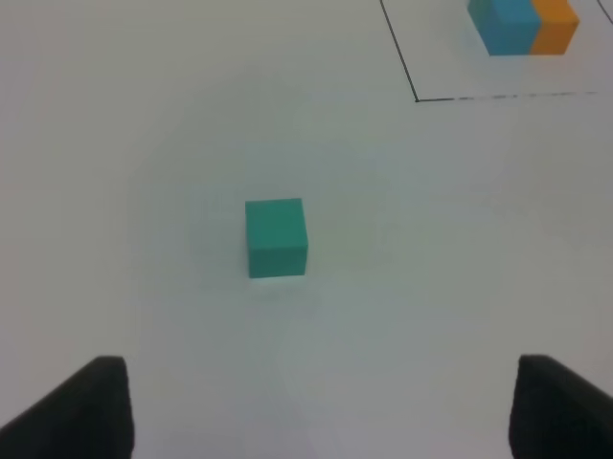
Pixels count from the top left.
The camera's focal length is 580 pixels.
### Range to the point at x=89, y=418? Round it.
10cm

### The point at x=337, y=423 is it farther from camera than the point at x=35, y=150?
no

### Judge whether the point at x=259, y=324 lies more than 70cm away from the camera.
no

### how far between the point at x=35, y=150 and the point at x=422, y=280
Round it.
32cm

